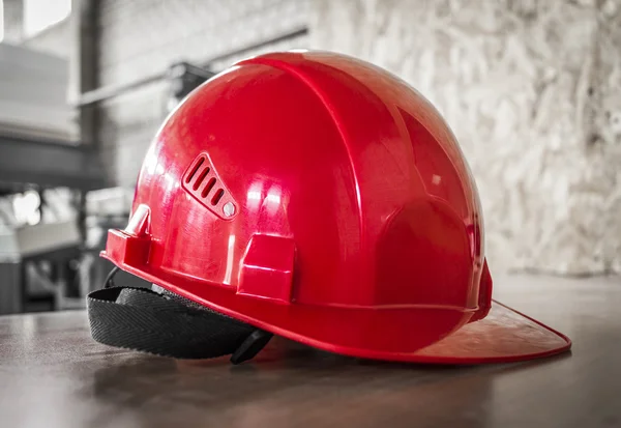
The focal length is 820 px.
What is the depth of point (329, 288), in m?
0.469
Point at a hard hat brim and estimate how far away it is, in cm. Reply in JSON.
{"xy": [380, 327], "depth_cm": 46.1}
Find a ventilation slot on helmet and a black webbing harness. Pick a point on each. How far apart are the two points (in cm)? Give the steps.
Ventilation slot on helmet: at (208, 188), depth ≈ 49.0 cm
Black webbing harness: at (168, 325), depth ≈ 45.0 cm
Gap across the image ≈ 7.9 cm
Depth gap = 49.0 - 45.0 = 4.0 cm
Distance = √(gap across the image² + depth gap²) = √(7.9² + 4.0²) = 8.9 cm
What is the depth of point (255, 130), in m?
0.486
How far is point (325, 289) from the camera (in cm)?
46.9
